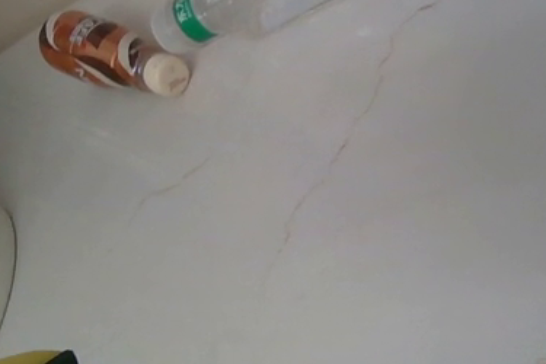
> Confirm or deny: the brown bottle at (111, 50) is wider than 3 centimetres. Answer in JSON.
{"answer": true}
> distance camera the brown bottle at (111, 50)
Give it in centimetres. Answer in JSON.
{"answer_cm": 46.2}
